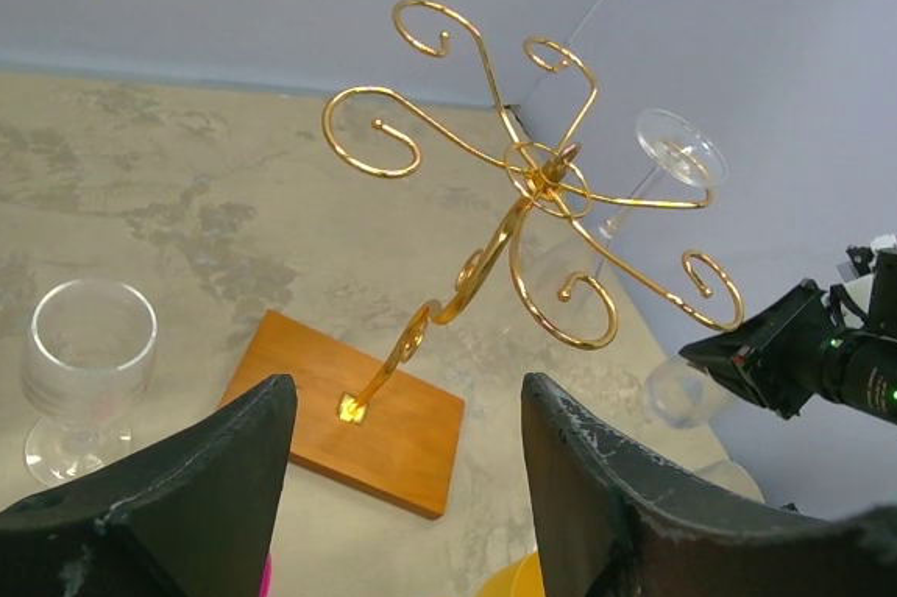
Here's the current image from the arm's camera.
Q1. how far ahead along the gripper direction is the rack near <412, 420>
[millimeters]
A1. 205mm

